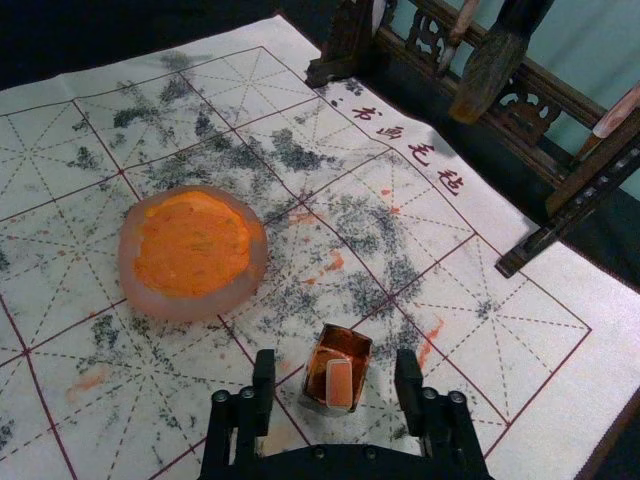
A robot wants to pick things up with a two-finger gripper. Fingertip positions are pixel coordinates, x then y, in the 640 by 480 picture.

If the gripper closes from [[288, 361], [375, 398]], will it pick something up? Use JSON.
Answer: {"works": true}

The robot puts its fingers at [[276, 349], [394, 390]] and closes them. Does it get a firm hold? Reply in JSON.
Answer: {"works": true}

